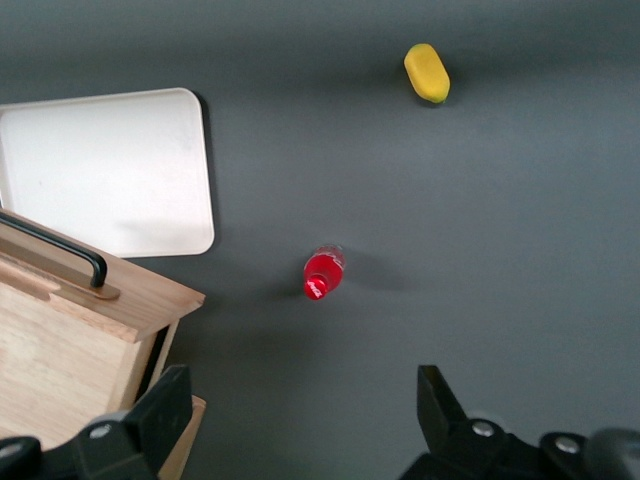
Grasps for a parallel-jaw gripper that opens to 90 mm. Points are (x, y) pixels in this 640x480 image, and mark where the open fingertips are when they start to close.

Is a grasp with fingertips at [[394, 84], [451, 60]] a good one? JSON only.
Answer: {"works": true}

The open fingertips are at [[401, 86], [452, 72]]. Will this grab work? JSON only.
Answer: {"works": true}

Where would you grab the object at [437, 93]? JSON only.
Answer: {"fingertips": [[398, 64], [453, 84]]}

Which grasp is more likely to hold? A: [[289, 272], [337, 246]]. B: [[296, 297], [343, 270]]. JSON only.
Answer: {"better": "B", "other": "slips"}

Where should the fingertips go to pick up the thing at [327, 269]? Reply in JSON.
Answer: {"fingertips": [[313, 254], [323, 308]]}

